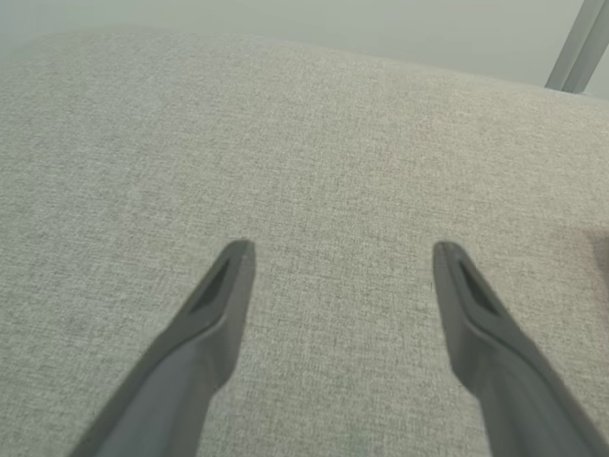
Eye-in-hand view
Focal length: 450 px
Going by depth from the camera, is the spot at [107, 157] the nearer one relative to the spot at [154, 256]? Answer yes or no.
no

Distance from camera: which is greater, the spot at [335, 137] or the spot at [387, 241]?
the spot at [335, 137]

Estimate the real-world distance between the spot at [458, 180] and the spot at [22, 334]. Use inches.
roughly 8.3 in

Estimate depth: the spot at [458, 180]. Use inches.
roughly 9.5 in

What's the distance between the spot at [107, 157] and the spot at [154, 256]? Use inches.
roughly 3.1 in

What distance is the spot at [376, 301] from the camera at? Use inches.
roughly 7.1 in

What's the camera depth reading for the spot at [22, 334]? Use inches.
roughly 6.4 in

